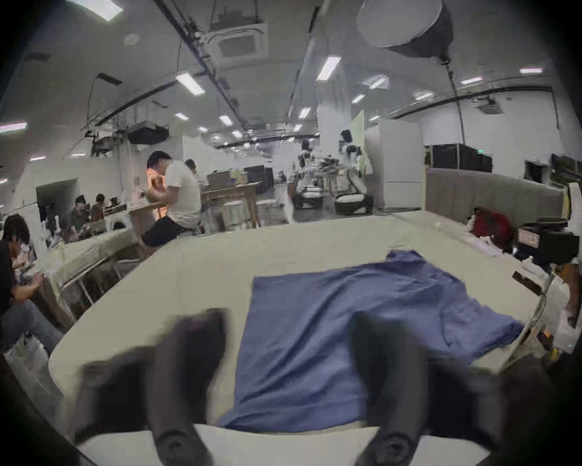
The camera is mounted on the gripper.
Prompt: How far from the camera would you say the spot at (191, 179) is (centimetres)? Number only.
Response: 144.6

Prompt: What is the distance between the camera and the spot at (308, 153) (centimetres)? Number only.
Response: 355.5

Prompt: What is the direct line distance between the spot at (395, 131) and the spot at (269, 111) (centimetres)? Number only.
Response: 657.5

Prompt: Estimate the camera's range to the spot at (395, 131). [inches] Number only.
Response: 103.4

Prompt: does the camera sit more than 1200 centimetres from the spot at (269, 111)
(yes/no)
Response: No.

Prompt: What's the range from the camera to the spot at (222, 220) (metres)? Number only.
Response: 2.957

